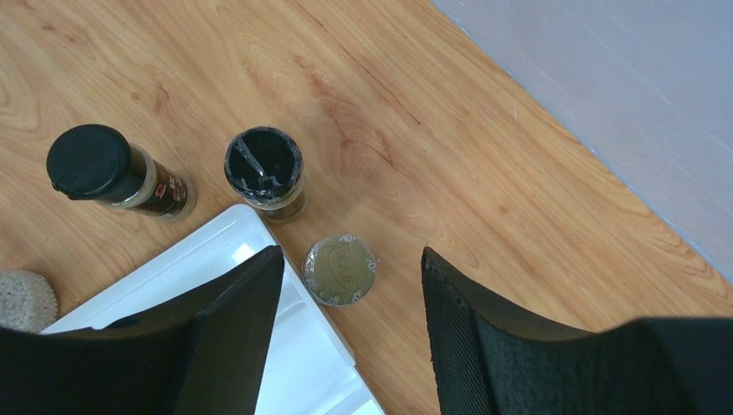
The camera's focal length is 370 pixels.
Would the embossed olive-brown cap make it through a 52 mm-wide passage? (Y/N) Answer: Y
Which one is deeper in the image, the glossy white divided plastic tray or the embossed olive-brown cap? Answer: the glossy white divided plastic tray
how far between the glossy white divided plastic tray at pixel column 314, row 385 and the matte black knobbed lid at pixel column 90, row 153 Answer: 208 mm
